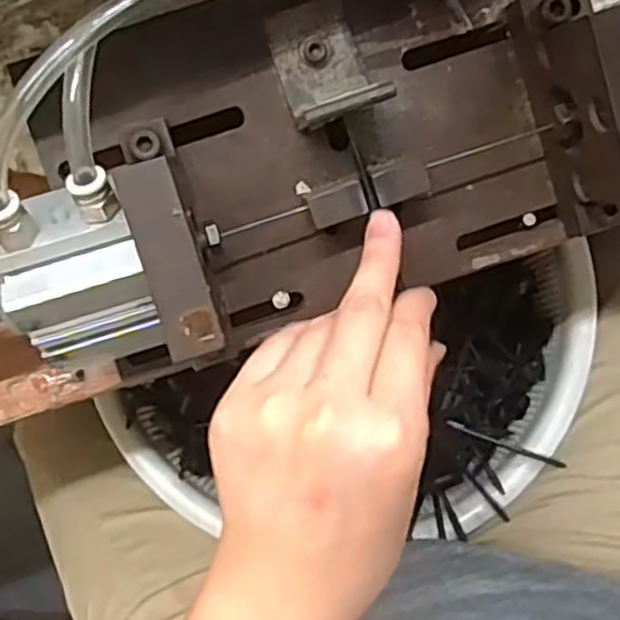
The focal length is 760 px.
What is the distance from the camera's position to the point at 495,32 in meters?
0.327

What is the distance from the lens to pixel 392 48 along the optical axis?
324 millimetres

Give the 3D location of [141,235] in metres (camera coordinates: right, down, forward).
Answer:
(-0.058, -0.026, 0.259)

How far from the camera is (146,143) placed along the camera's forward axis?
0.974 feet

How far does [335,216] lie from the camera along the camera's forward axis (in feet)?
0.994

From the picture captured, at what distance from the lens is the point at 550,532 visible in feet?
1.624

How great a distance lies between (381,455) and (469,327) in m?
0.313

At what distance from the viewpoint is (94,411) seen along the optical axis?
20.89 inches

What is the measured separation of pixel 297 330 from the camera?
281mm

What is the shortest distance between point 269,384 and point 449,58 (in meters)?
0.170

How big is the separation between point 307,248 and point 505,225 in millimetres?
90

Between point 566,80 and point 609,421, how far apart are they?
0.295 m

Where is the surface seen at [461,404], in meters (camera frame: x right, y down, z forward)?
(0.100, 0.061, 0.512)

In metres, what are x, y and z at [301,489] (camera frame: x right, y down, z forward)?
(-0.003, 0.055, 0.241)

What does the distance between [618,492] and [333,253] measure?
27.6 centimetres

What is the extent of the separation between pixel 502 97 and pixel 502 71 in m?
0.011

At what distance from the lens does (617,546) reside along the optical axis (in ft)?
1.559

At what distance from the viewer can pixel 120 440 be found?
1.697 feet

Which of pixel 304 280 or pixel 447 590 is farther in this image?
pixel 447 590
